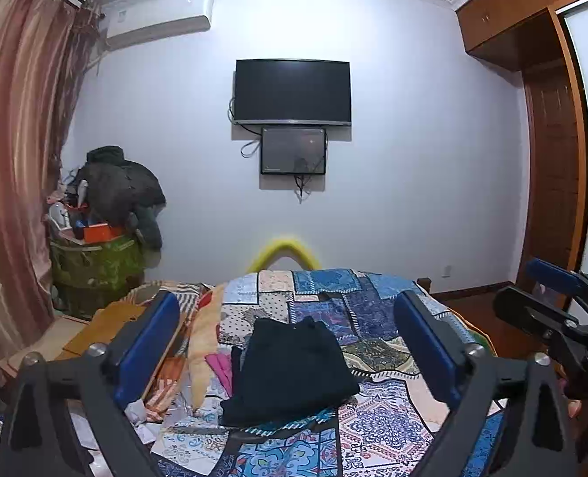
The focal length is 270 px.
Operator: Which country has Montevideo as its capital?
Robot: Montevideo is the capital of Uruguay.
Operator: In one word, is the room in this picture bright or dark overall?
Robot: Bright
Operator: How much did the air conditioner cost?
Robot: Can't tell from a photo.
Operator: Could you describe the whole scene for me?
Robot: This is a bedroom with a bed under a colorful patchwork cover and some dark folded fabric lying on it. Two dark screens hang on the pale wall, with an air conditioner at the upper left and a curtain along the left side. Dark mechanical parts with blue pieces show in the foreground.
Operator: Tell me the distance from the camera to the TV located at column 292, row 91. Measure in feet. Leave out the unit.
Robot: 4.8
